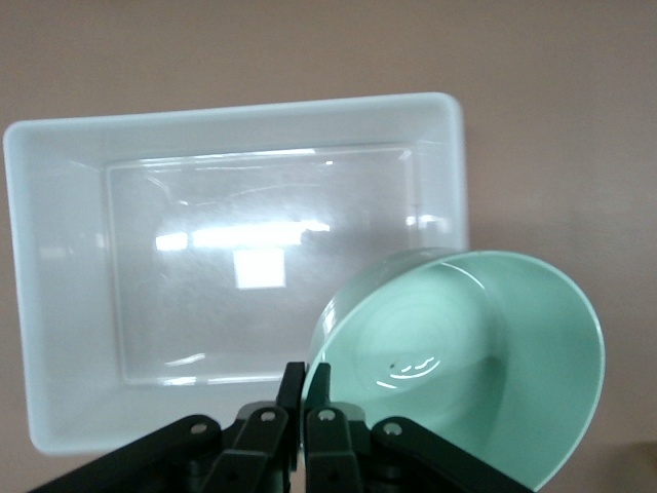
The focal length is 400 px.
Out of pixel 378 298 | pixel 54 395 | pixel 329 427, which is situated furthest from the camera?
pixel 54 395

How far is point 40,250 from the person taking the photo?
0.985 feet

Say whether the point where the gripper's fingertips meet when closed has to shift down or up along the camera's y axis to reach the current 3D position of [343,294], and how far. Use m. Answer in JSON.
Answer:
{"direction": "up", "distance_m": 0.045}

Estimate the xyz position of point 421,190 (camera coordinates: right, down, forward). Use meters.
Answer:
(0.083, -0.056, 0.369)

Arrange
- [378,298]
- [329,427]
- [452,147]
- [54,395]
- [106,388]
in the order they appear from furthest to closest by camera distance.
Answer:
1. [106,388]
2. [54,395]
3. [452,147]
4. [378,298]
5. [329,427]

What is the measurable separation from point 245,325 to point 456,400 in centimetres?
23.3

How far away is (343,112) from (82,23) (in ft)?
0.935

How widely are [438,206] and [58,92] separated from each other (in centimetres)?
37.0

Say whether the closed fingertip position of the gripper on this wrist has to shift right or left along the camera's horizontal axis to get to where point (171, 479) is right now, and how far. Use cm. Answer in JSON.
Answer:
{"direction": "left", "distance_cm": 3.0}

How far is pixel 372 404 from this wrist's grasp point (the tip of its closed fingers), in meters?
0.049

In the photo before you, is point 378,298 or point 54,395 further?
point 54,395

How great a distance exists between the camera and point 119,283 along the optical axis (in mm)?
380

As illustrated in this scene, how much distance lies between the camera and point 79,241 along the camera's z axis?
0.344m

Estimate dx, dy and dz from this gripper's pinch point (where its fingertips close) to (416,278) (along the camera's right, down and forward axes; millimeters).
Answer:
(51, -49, 26)

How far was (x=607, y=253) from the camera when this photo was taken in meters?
0.373

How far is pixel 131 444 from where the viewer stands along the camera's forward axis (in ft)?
0.338

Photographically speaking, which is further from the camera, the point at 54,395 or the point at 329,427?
the point at 54,395

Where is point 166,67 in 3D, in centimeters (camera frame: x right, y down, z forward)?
(-15.6, -17.3, 37.3)

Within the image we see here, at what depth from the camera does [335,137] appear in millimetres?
342

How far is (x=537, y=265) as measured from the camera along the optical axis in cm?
15.2

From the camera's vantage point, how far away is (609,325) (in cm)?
37.6

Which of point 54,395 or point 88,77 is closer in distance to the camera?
point 54,395

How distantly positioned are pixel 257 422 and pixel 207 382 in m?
0.296

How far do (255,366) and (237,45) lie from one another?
0.304 metres

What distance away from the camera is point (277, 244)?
0.377 m

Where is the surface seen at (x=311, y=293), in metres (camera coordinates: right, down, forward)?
(-0.019, 0.040, 0.378)

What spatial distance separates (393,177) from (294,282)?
137mm
